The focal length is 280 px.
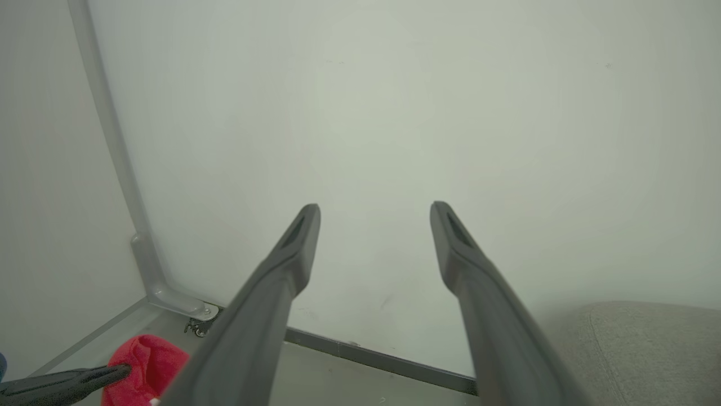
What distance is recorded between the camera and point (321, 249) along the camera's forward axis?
0.531 meters

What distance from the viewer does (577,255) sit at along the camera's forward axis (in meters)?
0.384

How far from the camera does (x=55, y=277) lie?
508mm

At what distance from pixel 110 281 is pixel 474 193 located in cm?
77.8

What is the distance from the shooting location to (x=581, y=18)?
0.950 ft

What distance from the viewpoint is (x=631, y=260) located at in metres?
0.363

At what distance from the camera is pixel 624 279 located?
0.374 meters

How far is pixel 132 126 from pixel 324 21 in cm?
48.0

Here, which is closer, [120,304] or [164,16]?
[164,16]

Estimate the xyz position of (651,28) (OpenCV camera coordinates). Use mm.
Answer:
(308, -181, 272)

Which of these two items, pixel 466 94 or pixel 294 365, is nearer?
pixel 466 94

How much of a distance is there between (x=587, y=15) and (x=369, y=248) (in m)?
0.421

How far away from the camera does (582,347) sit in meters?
0.306

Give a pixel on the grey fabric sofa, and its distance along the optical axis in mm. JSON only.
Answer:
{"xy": [648, 339], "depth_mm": 271}

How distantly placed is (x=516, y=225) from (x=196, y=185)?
0.595 metres

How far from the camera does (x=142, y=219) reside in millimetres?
655

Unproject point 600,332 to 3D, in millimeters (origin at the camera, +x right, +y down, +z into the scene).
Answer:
(272, 150, 302)
